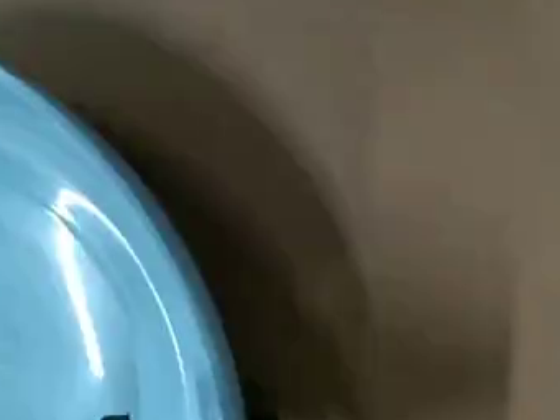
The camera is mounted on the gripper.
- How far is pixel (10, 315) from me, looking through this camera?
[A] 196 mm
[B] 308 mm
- [A]
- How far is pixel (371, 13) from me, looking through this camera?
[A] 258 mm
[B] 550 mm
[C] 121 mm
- [C]
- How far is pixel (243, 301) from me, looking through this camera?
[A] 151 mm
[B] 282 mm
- [A]
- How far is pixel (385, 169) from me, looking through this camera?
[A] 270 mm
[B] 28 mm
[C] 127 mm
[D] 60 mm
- [C]
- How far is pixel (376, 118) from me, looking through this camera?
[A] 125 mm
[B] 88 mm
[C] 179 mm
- [A]
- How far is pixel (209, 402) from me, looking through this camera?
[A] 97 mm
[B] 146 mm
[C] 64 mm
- [B]
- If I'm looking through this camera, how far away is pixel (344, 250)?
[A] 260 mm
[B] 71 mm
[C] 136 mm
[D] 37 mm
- [C]
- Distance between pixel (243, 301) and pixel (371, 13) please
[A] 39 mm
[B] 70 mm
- [B]
